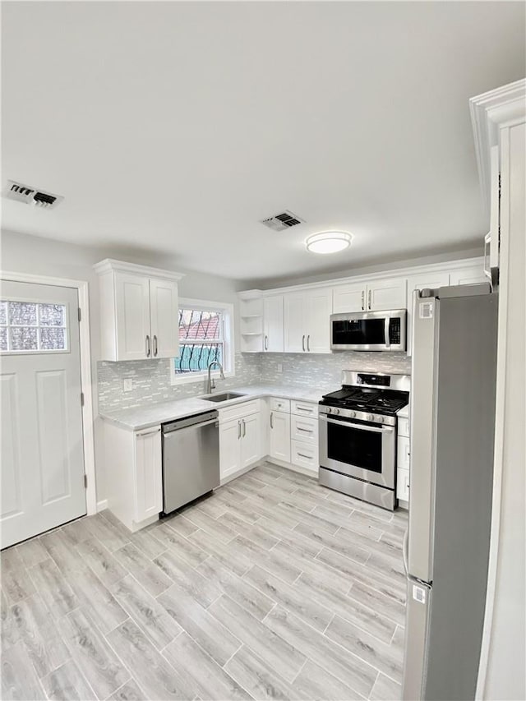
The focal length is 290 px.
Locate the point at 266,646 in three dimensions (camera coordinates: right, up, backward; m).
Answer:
(0.02, -1.58, -1.53)

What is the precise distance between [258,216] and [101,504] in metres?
3.00

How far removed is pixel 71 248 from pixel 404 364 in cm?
359

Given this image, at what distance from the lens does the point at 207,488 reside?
2.96 meters

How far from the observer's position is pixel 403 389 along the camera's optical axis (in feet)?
10.7

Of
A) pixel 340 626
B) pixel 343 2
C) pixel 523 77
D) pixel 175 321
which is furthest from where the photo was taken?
pixel 175 321

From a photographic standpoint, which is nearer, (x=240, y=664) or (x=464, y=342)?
(x=464, y=342)

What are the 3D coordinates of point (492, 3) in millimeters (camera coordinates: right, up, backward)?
(611, 923, -765)

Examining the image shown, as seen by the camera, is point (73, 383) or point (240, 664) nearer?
point (240, 664)

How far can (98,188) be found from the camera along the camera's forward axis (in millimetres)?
1669

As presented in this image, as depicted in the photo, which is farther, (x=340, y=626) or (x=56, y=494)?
(x=56, y=494)

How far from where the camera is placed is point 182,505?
2.80 m

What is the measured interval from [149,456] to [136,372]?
95cm

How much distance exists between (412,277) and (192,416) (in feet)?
8.61

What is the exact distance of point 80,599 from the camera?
1833 mm

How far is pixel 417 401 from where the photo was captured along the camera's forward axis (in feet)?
3.50

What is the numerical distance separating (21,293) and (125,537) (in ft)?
7.18

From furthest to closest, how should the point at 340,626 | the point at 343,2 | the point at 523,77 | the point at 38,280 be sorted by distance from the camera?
the point at 38,280 → the point at 340,626 → the point at 523,77 → the point at 343,2

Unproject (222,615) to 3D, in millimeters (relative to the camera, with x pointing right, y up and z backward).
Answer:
(-242, -1577, -1713)

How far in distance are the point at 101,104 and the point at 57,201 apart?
3.31 feet

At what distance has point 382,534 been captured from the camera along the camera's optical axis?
242 cm

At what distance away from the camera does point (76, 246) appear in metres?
2.63

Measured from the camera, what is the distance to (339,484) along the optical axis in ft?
10.1
